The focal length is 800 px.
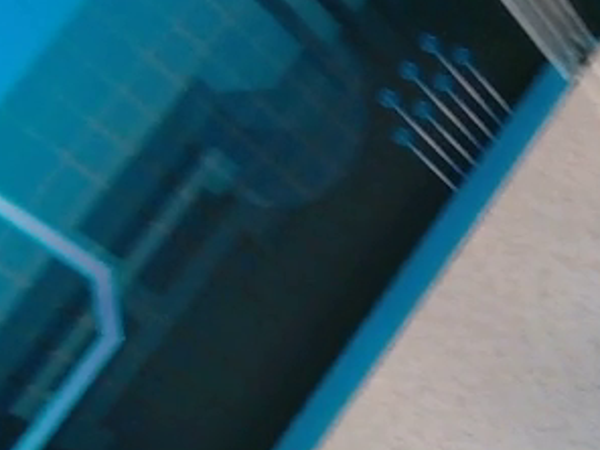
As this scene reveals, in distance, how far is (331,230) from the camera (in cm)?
81.8

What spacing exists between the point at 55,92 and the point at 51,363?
23.7 cm

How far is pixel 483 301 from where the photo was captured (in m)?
0.721

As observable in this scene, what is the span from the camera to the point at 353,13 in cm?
78.7

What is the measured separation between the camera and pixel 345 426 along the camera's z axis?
0.755 meters

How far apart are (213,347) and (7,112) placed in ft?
0.933

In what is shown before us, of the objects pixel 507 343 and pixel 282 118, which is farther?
pixel 282 118

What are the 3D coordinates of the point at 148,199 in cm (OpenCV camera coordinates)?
(-13.5, -2.2, 73.5)

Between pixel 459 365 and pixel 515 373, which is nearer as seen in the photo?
pixel 515 373

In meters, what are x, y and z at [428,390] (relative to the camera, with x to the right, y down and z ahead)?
(0.116, 0.148, 0.701)

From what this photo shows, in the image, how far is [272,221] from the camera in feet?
2.591

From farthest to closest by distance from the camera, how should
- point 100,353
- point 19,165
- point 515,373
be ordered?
point 100,353 > point 19,165 > point 515,373

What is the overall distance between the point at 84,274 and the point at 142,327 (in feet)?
0.244

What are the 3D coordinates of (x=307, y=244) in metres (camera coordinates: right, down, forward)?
(0.008, 0.020, 0.809)

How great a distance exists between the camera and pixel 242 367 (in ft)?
2.632

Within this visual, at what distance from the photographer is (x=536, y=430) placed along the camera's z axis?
1.924 feet

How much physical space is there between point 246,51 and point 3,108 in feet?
0.710

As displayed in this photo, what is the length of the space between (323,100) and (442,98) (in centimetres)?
14.3

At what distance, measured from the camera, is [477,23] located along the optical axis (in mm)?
850

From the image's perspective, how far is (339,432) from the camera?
75.6 centimetres

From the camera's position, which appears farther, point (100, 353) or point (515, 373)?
point (100, 353)

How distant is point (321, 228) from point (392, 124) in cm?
13.1

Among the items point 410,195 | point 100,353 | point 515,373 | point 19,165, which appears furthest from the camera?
point 410,195
